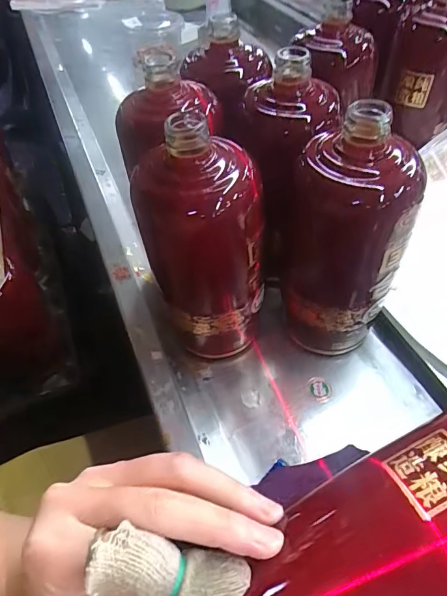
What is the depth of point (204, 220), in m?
0.26
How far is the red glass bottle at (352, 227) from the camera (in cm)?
29.8
